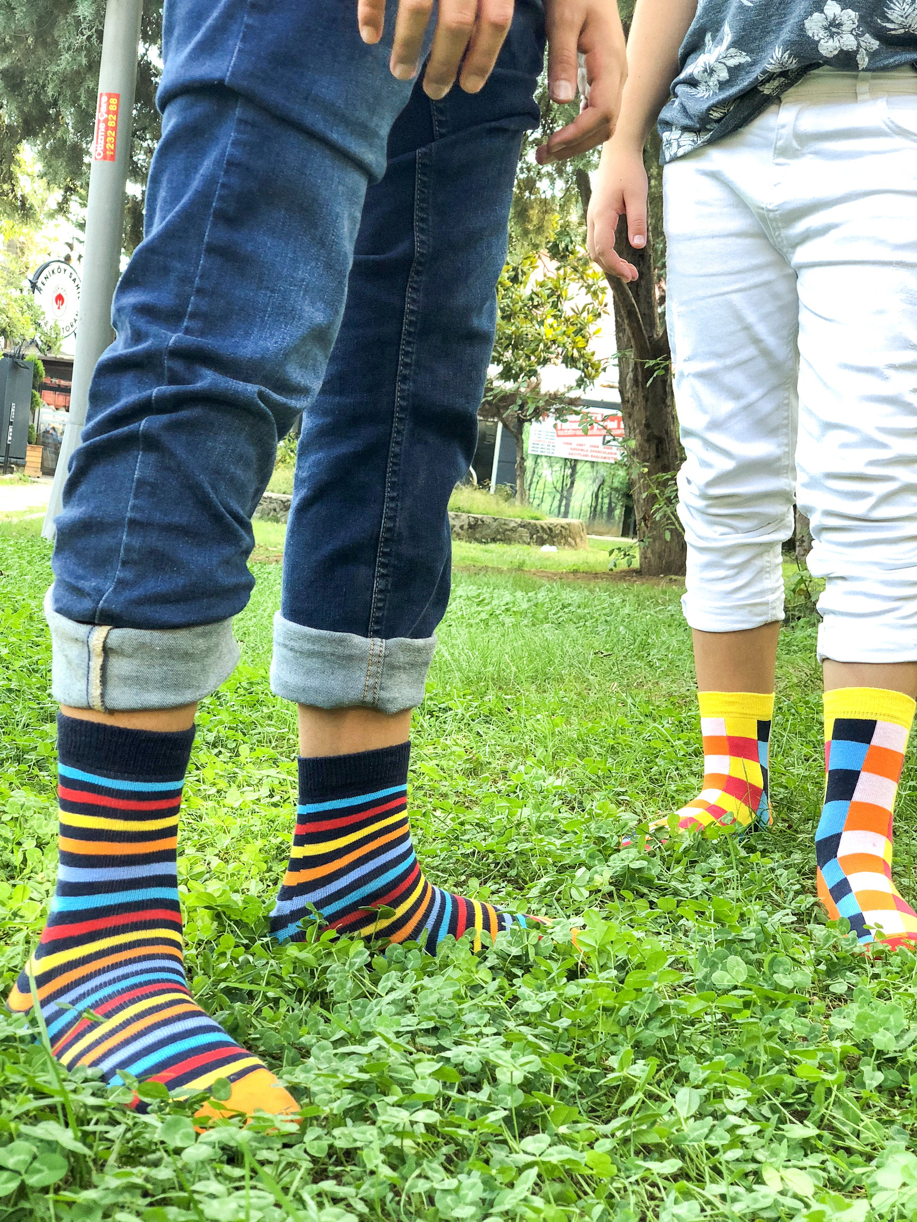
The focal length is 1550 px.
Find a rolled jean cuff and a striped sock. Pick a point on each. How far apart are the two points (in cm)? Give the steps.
Rolled jean cuff: at (137, 662), depth ≈ 96.1 cm
Striped sock: at (128, 924), depth ≈ 99.5 cm
Offset across the image ≈ 17.0 cm
Depth offset = 99.5 - 96.1 = 3.4 cm
Distance = √(offset across the image² + depth offset²) = √(17.0² + 3.4²) = 17.3 cm
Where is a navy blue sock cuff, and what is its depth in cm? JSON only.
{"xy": [124, 749], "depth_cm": 97.6}
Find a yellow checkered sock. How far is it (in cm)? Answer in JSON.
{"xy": [730, 764], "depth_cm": 165.0}
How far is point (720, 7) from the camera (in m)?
1.568
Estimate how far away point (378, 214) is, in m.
1.206
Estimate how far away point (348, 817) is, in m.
1.194
